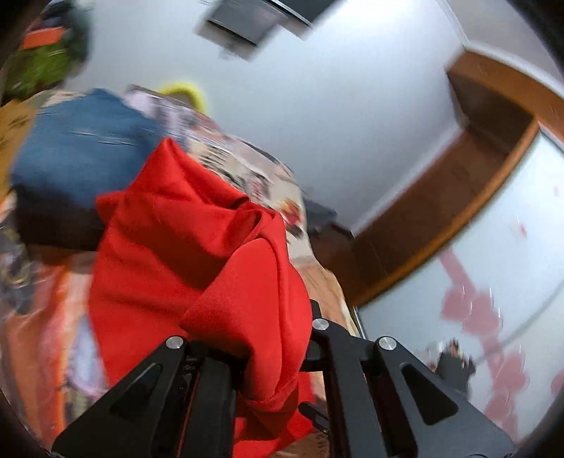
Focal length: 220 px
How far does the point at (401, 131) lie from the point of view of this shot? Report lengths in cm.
153.1
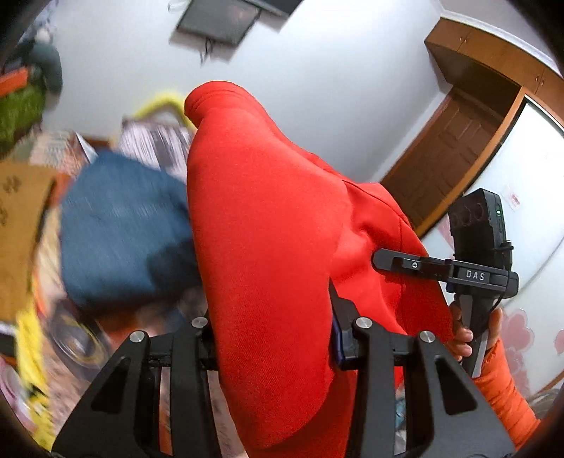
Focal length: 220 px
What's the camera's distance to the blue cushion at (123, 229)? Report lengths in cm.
21.4
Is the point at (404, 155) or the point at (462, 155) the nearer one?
point at (462, 155)
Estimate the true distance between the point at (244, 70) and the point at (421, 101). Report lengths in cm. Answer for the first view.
143.2
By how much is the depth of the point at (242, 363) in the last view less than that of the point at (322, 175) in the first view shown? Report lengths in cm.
168.5
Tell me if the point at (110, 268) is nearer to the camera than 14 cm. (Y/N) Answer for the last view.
N.
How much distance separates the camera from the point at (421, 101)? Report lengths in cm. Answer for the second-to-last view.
132.1
